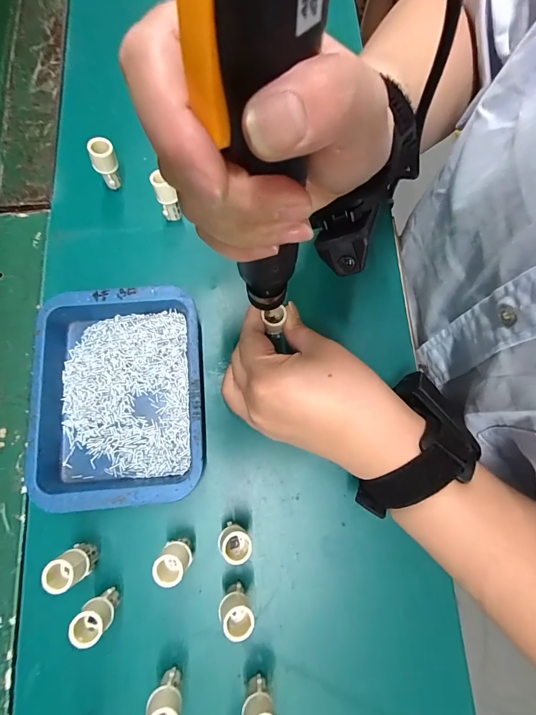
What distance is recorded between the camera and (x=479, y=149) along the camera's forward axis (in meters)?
0.220

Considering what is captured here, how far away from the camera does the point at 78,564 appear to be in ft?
0.737

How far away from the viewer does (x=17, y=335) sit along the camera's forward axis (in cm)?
28.8

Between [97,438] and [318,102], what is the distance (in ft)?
0.853

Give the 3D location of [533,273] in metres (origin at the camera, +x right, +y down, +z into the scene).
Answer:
(0.131, -0.042, 0.176)

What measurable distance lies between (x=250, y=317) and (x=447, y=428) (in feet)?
0.475

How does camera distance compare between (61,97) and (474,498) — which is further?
(61,97)

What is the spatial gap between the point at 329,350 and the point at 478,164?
14.6 centimetres

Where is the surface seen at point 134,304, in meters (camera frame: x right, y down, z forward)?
(-0.105, -0.041, 0.280)

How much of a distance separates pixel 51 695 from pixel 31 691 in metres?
0.013

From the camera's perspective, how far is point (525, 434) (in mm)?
206

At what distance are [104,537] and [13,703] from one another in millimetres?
107

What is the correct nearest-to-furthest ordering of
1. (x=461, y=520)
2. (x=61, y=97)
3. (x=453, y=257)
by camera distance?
(x=461, y=520) < (x=453, y=257) < (x=61, y=97)

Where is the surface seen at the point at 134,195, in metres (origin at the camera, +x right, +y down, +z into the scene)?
(-0.123, -0.149, 0.330)

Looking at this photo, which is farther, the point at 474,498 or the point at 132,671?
the point at 132,671

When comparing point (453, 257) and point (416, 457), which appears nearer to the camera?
point (416, 457)

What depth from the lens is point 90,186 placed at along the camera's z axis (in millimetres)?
322

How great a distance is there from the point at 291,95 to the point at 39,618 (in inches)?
12.93

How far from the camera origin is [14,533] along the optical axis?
25.5cm

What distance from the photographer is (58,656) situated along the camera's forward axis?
238mm

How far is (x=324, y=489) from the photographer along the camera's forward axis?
0.273m

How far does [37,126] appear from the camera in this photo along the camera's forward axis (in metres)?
0.337

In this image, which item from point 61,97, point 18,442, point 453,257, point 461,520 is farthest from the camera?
point 61,97
